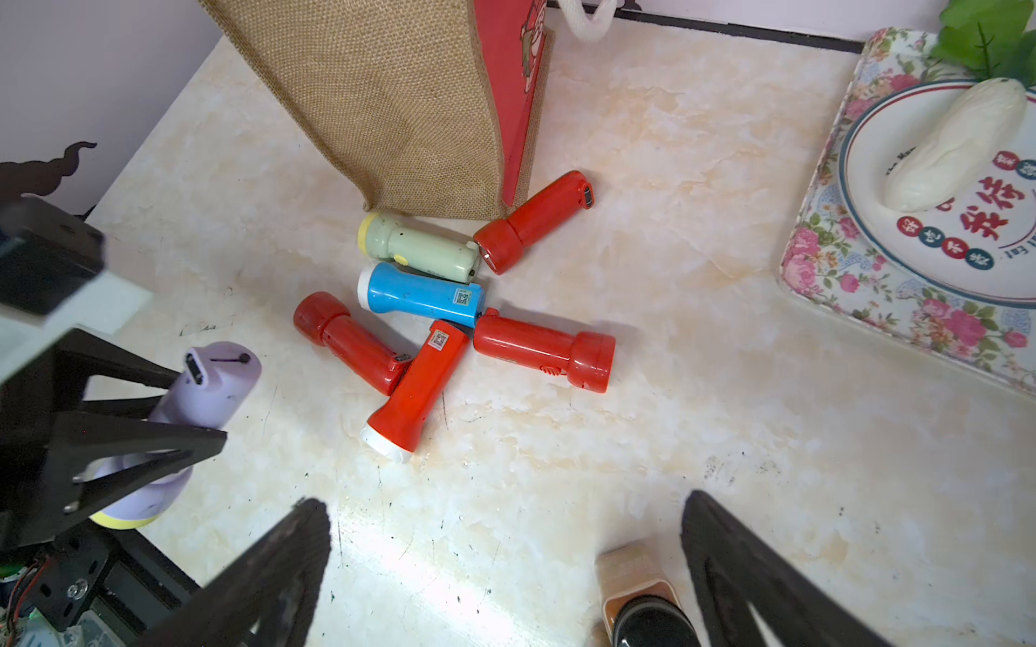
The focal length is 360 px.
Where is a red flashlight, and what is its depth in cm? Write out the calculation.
Position in the image: (580, 356)
Opposite edges: (474, 334), (611, 365)
Span in the image = √((611 - 474)² + (365 - 334)²) = 140 px
Physical span ≈ 11.8 cm
Distance = focal length × physical span / span in the image = 360 × 11.8 / 140 = 30.3 cm
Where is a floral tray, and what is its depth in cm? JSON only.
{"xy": [836, 273], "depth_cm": 31.4}
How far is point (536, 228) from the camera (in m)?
0.348
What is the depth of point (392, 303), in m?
0.346
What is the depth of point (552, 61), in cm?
44.3
